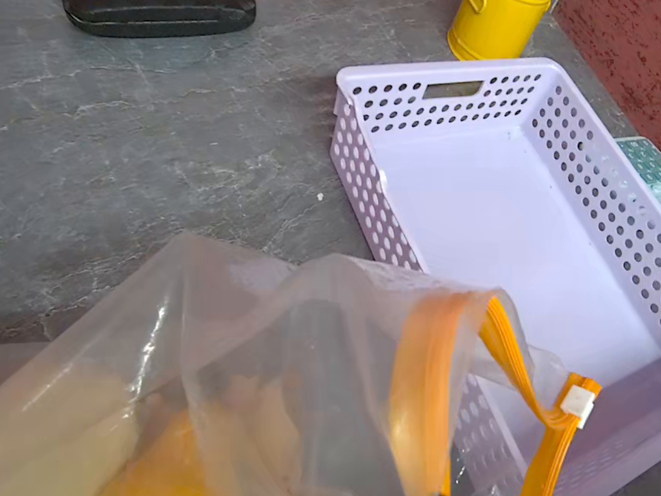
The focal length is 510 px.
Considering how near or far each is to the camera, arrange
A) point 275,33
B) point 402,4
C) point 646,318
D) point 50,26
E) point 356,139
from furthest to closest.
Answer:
point 402,4, point 275,33, point 50,26, point 646,318, point 356,139

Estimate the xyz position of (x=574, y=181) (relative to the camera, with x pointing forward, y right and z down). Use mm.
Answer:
(499, 255, -64)

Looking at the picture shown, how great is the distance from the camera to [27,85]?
0.453 metres

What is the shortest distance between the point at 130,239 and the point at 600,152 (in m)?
0.416

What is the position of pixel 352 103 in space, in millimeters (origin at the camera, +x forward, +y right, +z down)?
(400, 20, -105)

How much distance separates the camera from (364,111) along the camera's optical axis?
0.453 meters

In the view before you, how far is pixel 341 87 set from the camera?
40.8 cm

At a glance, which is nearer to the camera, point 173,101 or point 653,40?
point 173,101

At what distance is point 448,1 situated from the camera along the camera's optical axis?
66.1 cm

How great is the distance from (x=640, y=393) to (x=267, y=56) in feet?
1.504

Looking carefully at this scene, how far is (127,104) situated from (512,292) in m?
0.361

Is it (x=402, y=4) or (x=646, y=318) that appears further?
(x=402, y=4)

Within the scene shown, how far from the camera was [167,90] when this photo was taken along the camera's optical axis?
47.9 centimetres

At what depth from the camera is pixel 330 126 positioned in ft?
1.640

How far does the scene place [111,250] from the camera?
39.5 cm

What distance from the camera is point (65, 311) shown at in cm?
36.8

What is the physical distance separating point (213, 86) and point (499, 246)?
0.975ft

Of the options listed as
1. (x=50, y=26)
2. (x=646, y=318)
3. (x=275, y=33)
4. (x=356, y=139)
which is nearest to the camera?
(x=356, y=139)

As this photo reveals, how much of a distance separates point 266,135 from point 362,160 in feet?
0.368

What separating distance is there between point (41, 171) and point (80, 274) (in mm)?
87

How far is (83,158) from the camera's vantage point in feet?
1.409

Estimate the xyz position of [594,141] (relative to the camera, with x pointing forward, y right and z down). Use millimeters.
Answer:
(470, 261, -99)

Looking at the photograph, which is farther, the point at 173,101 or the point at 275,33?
the point at 275,33
